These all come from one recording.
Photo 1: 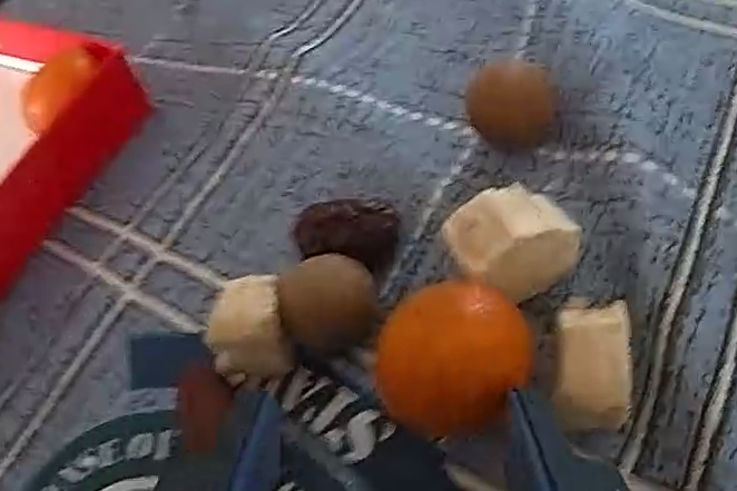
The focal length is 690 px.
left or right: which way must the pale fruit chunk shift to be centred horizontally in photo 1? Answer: Left
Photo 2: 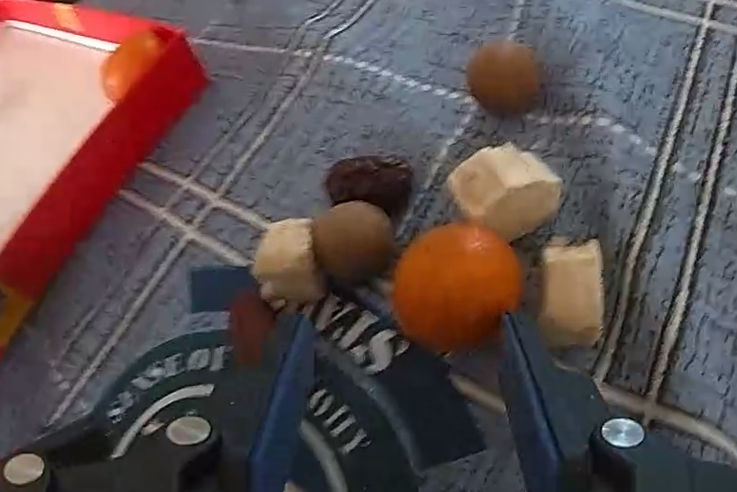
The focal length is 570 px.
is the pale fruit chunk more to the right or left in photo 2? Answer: Right
